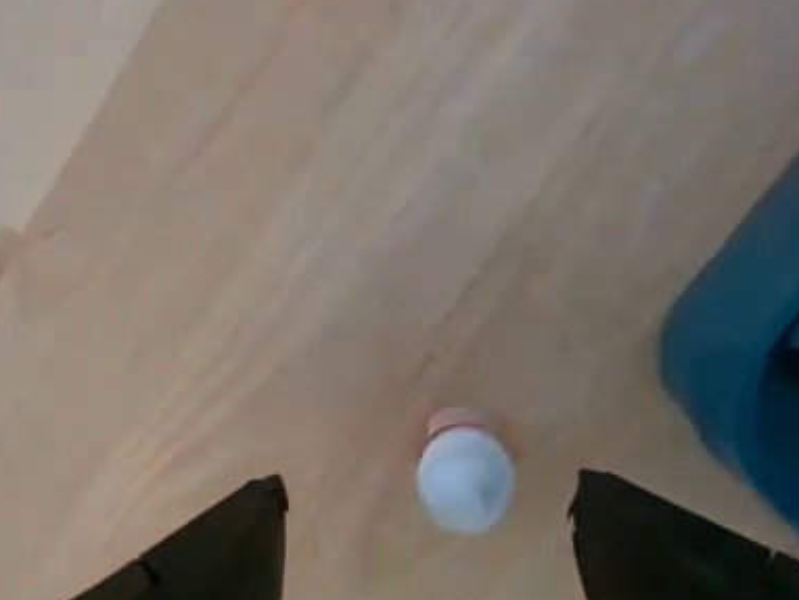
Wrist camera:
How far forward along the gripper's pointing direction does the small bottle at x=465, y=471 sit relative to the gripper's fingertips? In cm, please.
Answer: 1.3cm
